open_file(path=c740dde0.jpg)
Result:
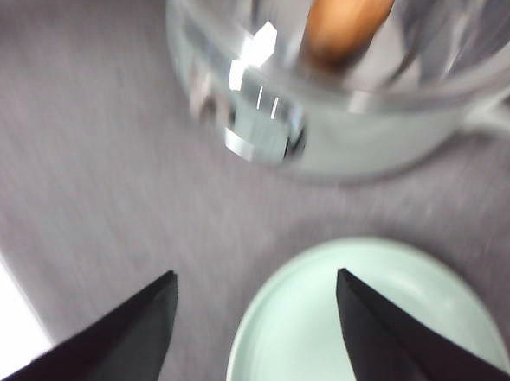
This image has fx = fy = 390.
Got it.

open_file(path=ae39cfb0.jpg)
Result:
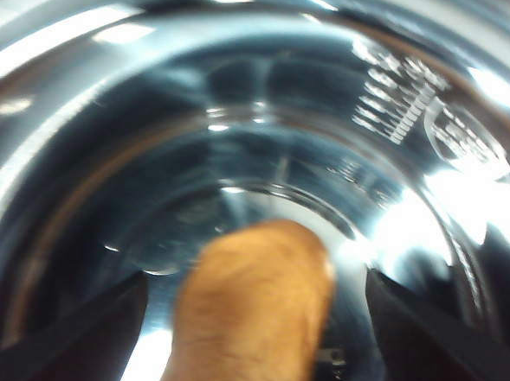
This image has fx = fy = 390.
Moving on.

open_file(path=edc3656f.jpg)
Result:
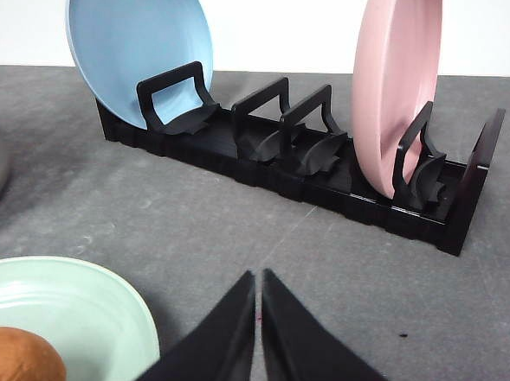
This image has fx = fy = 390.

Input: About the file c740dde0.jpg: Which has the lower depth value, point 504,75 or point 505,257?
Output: point 504,75
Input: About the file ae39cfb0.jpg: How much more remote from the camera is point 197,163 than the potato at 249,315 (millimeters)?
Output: 73mm
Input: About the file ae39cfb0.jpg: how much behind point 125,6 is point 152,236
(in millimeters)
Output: 63mm
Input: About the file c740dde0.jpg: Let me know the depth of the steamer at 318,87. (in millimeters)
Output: 193mm
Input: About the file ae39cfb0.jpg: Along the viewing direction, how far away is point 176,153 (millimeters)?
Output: 177mm
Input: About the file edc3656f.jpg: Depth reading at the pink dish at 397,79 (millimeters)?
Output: 368mm
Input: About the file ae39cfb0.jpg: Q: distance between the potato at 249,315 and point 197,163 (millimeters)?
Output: 90mm
